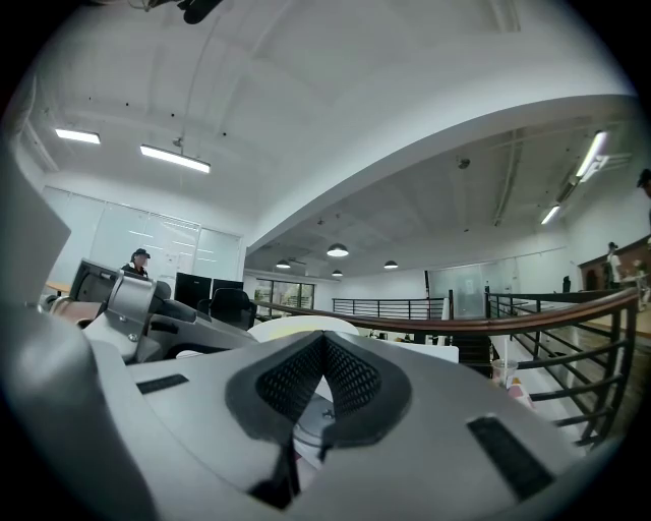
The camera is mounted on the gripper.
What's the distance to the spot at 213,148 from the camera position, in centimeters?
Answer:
Roughly 213.7cm from the viewpoint.
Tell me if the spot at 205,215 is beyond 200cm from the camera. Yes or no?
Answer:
yes
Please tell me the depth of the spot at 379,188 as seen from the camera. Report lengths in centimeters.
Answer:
Approximately 294.3cm.
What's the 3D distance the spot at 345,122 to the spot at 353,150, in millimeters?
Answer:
675mm or so.
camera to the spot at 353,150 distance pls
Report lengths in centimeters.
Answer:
132.3cm or so.
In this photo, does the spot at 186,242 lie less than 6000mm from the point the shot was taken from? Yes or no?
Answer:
yes
